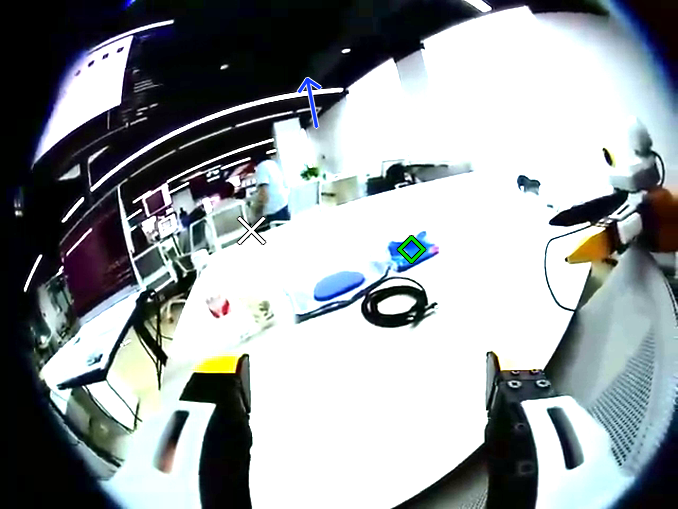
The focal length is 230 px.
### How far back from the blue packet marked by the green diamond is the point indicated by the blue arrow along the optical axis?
Roughly 256.7 cm.

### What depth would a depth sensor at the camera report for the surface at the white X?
Roughly 203.3 cm.

